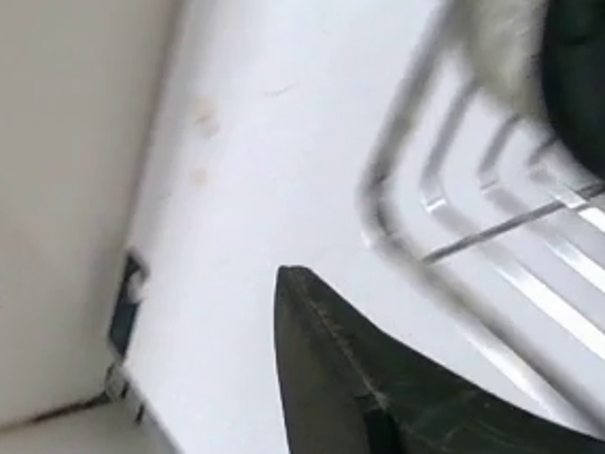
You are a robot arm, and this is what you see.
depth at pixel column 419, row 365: 10 cm
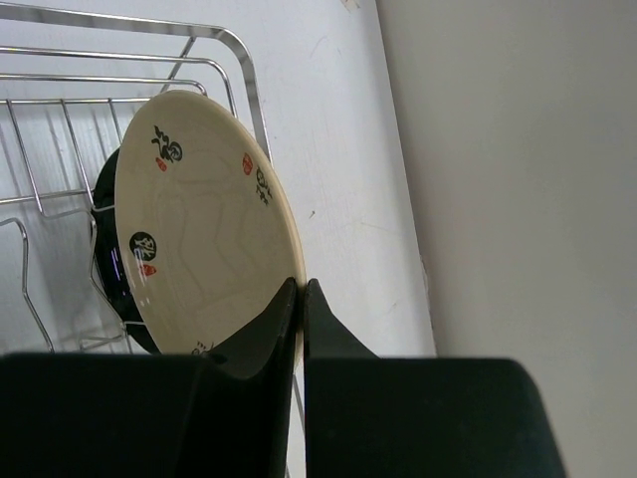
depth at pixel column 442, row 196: 50 cm
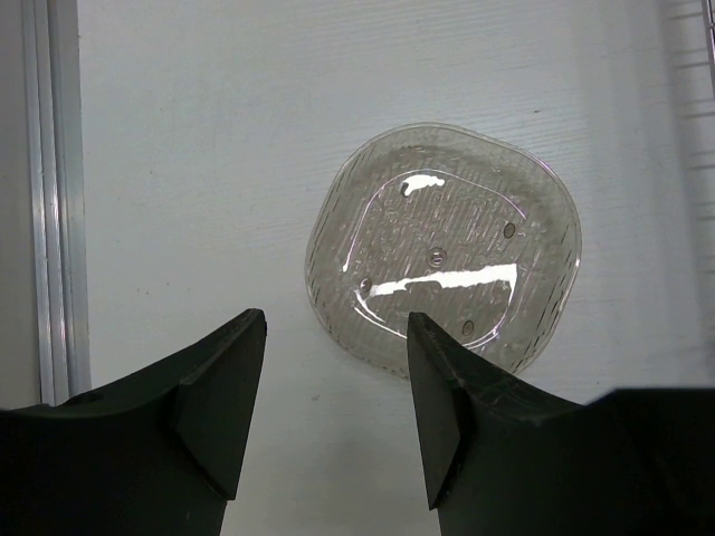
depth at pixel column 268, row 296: 28 cm
